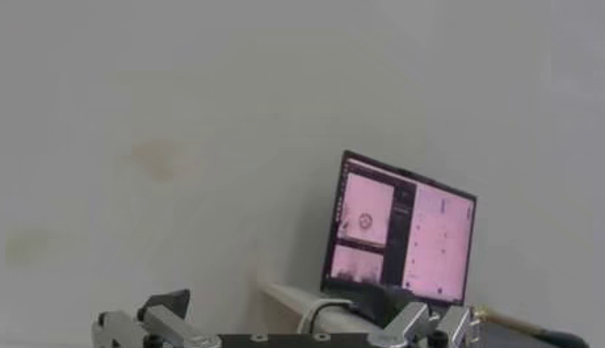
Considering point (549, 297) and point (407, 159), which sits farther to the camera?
point (549, 297)

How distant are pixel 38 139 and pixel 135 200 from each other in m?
0.172

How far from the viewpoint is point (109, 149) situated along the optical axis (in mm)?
672

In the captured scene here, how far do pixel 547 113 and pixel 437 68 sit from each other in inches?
14.78

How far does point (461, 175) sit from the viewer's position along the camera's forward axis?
1028mm

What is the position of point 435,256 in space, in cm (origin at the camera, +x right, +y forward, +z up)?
(26.2, 88.5, -16.6)

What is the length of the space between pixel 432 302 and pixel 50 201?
2.355 feet

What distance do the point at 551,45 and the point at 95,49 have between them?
1089mm

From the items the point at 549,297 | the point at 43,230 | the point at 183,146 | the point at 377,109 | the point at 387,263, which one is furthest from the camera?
the point at 549,297

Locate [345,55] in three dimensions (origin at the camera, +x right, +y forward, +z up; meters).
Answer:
(0.083, 0.887, 0.235)

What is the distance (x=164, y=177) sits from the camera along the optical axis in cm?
71.4

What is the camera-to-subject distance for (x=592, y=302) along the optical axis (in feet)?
4.161

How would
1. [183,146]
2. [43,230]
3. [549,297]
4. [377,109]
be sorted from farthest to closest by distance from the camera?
1. [549,297]
2. [377,109]
3. [183,146]
4. [43,230]

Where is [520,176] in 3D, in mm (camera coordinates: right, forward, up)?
(534, 1120, -8)

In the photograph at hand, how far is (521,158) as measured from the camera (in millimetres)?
1122

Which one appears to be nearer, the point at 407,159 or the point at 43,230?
the point at 43,230

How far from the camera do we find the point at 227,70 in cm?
77.1

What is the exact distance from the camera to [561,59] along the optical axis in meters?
1.187

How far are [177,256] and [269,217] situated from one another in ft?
0.602

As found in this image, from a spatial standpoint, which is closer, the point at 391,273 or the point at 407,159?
the point at 391,273

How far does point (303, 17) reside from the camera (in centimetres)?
84.4

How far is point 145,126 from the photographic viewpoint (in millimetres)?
700

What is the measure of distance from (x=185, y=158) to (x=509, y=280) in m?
0.854
